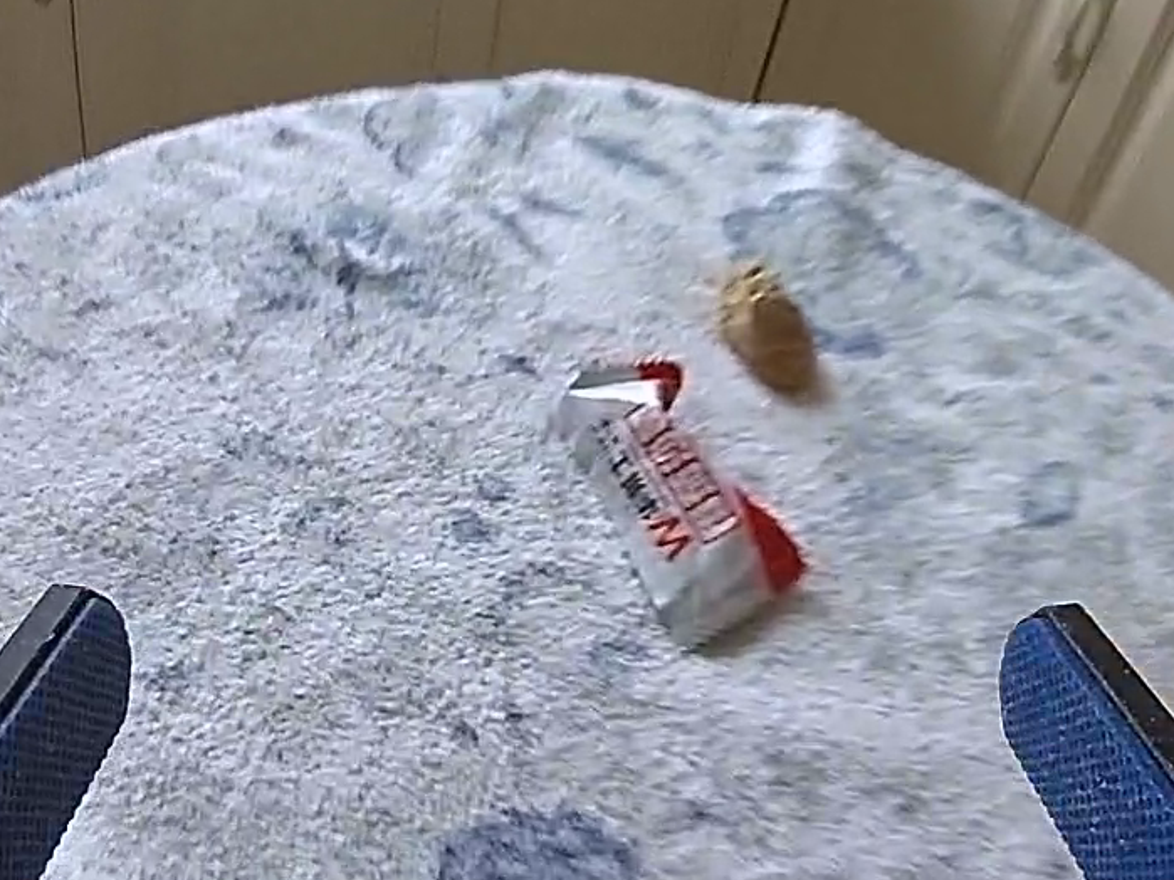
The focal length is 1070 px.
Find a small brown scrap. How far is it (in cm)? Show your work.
Position in the image: (756, 318)
Endpoints: (727, 276), (809, 392)
Apparent size = √((809 − 727)² + (392 − 276)²) = 142 px
True size ≈ 4.3 cm
Distance = focal length × true size / apparent size = 1070 × 4.3 / 142 = 32.4 cm
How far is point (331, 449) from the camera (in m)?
0.260
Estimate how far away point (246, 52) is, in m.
0.918
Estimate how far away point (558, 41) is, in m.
1.122
